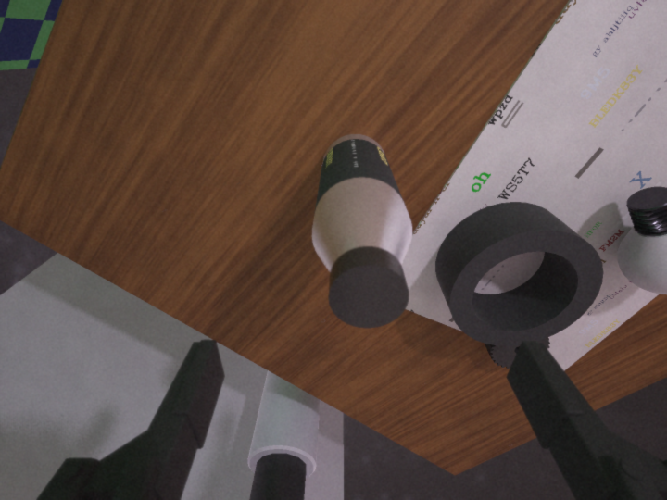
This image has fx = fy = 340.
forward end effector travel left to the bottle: 0.042 m
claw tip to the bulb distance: 0.254 m
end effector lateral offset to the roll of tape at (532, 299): 0.160 m to the right
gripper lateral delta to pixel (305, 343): 0.041 m to the left
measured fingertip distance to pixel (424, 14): 0.211 m
